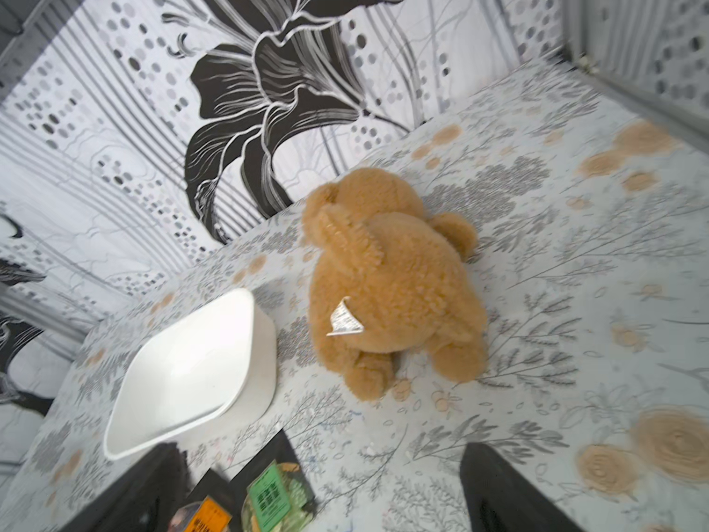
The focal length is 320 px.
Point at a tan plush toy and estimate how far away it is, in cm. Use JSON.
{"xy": [392, 285], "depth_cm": 21.1}
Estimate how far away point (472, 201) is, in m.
0.378
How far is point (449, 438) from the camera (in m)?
0.255
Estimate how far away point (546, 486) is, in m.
0.209
